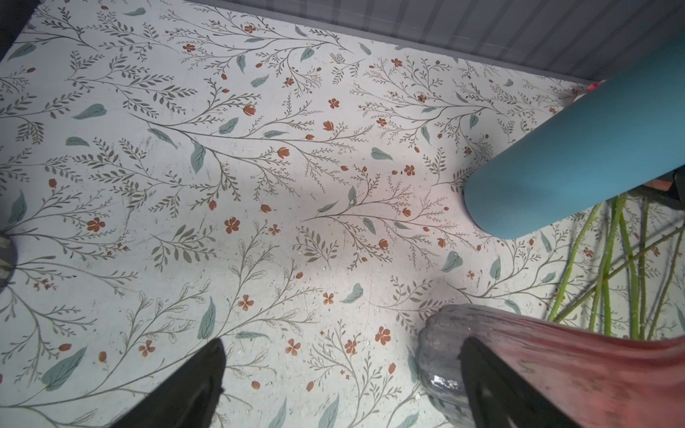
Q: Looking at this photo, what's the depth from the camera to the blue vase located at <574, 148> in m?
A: The camera is 0.203 meters from the blue vase located at <574, 148>.
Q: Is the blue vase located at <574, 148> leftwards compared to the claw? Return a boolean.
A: False
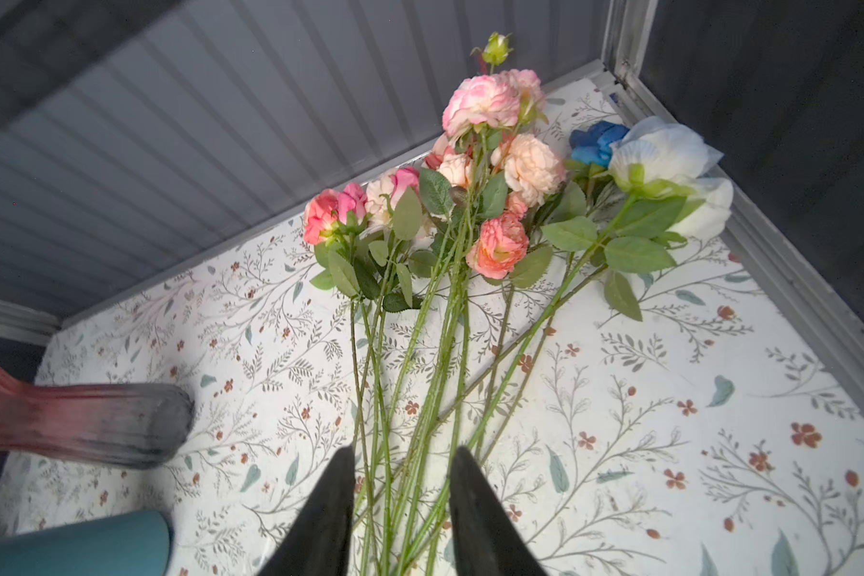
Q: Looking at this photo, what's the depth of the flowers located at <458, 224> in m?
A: The camera is 0.359 meters from the flowers located at <458, 224>.
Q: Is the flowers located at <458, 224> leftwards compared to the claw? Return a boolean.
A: False
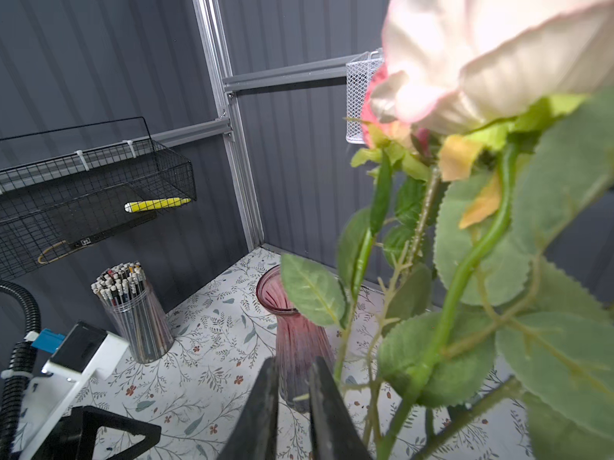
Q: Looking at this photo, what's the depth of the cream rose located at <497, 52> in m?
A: The camera is 0.069 meters from the cream rose located at <497, 52>.
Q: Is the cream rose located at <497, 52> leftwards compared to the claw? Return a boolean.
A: False
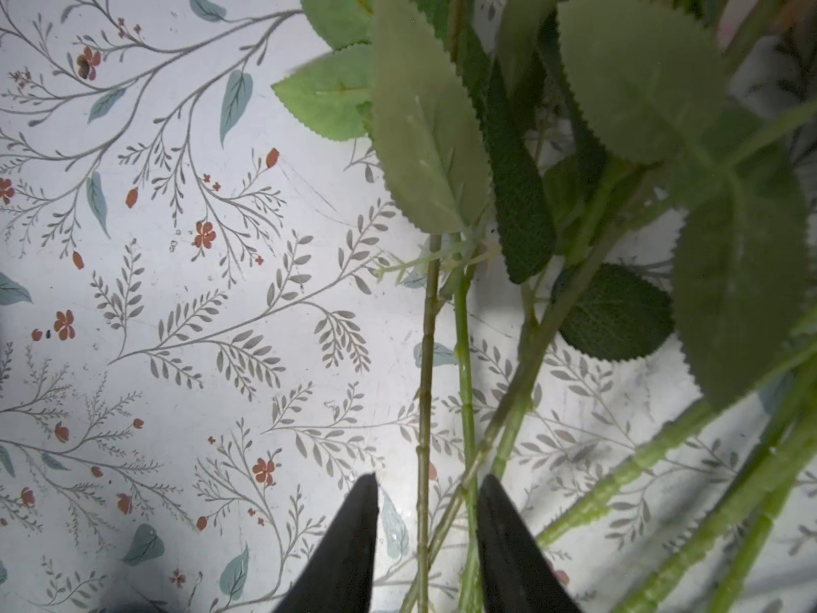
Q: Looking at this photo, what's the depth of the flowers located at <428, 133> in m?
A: The camera is 0.088 meters from the flowers located at <428, 133>.
